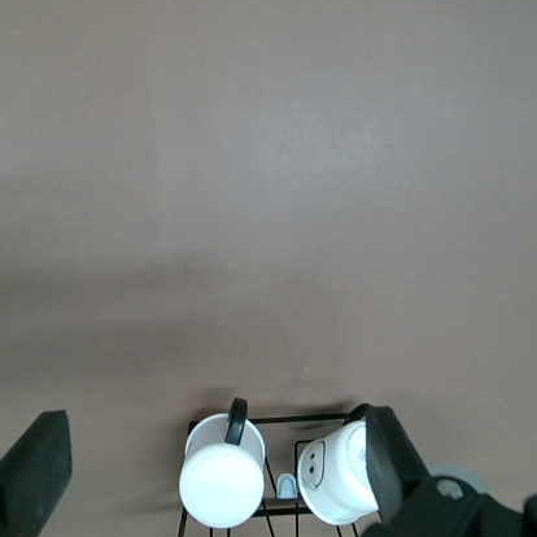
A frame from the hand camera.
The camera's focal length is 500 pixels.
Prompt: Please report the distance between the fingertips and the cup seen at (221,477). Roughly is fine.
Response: about 378 millimeters

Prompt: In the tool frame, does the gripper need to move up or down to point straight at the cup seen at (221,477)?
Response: down

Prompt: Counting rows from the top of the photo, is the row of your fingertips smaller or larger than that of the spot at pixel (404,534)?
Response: smaller

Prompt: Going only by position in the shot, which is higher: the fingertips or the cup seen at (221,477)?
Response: the fingertips

